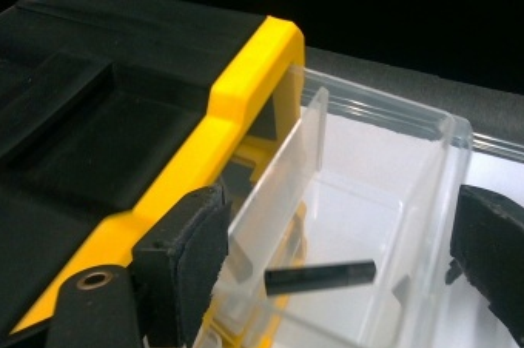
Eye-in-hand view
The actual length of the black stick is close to 6 centimeters.
